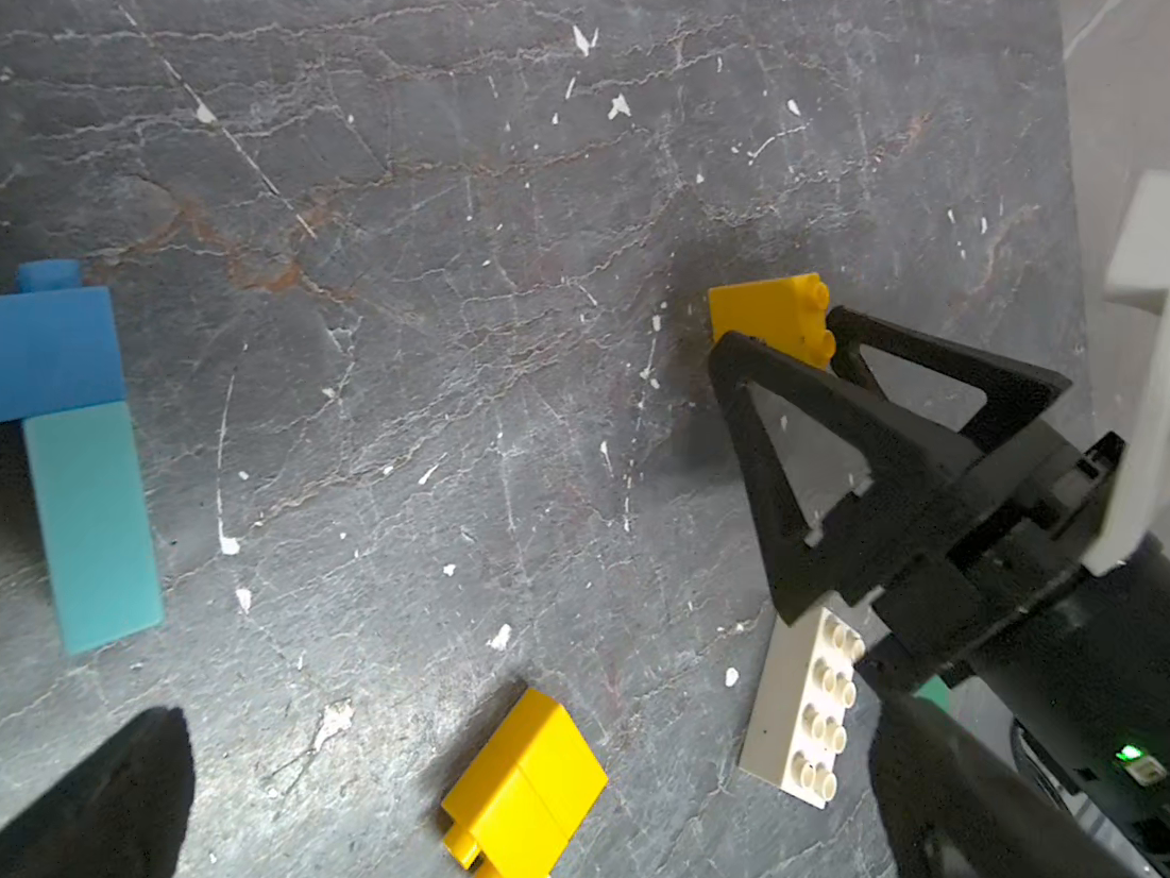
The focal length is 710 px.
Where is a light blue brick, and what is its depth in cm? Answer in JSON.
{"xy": [88, 523], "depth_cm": 12.1}
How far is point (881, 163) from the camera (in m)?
0.364
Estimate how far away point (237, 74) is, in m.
0.171
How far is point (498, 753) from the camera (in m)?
0.198
